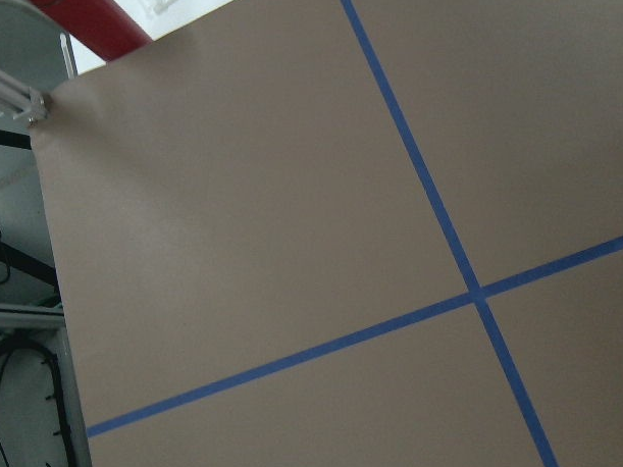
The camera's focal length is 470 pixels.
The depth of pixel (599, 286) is 37.9 centimetres.
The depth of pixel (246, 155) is 47.6 centimetres.
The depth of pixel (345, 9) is 48.4 centimetres.
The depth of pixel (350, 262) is 43.0 centimetres.
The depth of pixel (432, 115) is 44.0 centimetres.
